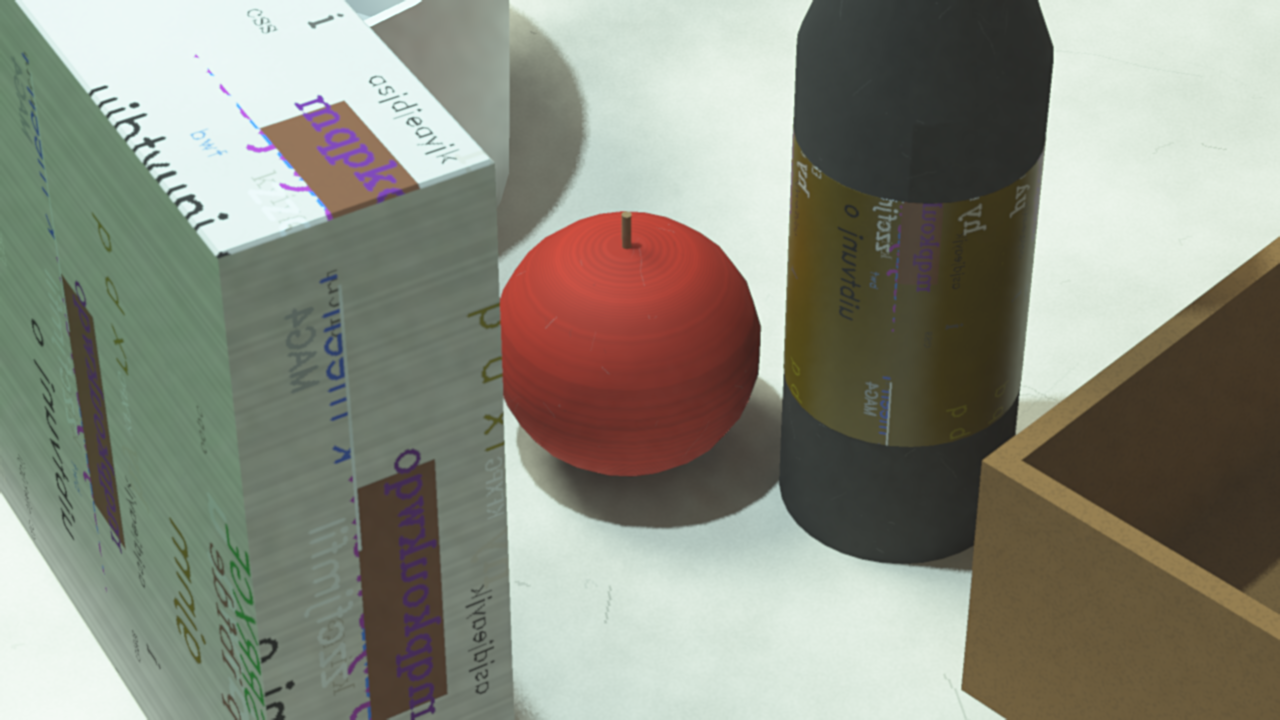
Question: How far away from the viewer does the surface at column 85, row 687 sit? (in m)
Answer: 0.783 meters

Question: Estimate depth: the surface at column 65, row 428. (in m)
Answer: 0.748 meters

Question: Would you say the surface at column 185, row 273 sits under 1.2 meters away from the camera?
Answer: yes

